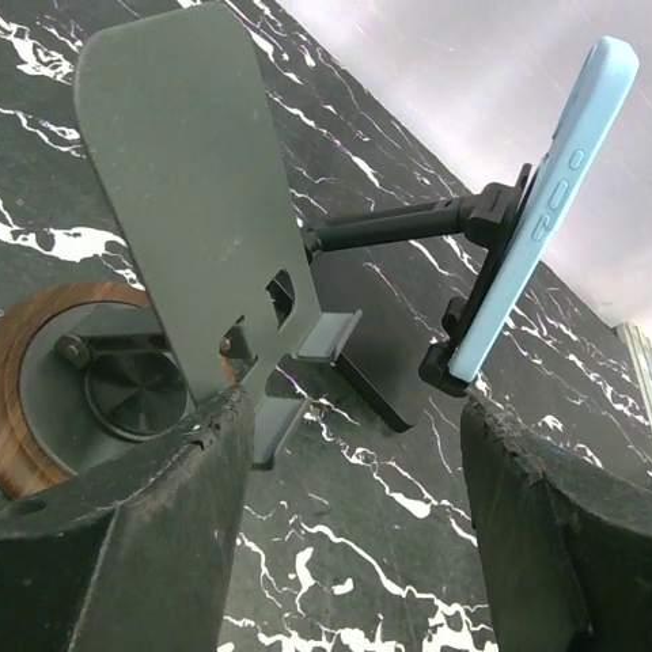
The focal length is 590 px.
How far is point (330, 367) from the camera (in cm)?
29.3
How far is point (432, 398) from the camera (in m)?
0.344
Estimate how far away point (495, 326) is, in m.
0.253
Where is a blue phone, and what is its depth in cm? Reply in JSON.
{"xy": [607, 75], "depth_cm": 19.5}
